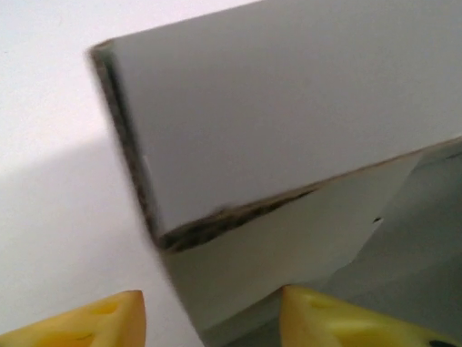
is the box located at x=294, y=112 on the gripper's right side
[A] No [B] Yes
[B] Yes
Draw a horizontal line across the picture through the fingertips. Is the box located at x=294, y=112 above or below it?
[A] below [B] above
[B] above
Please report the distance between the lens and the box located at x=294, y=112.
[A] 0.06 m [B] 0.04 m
[A] 0.06 m
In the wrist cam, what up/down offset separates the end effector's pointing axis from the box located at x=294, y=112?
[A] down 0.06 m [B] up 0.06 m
[B] up 0.06 m
